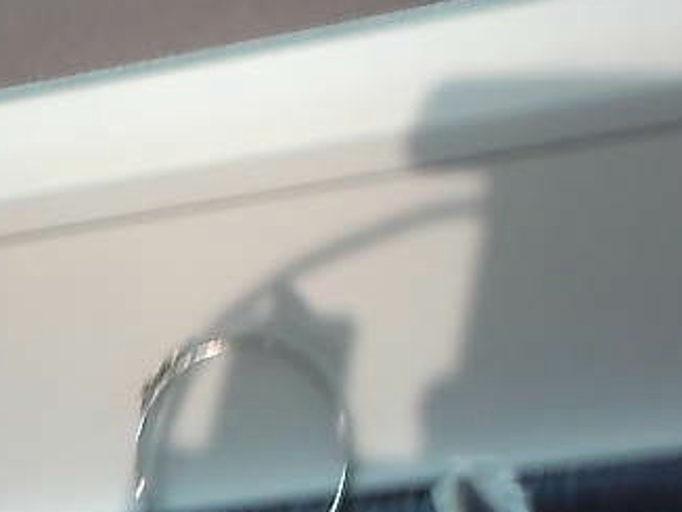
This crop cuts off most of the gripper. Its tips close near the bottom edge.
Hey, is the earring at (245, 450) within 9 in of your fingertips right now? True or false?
true
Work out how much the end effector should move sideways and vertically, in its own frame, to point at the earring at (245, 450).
right: 0.2 in, down: 4.7 in
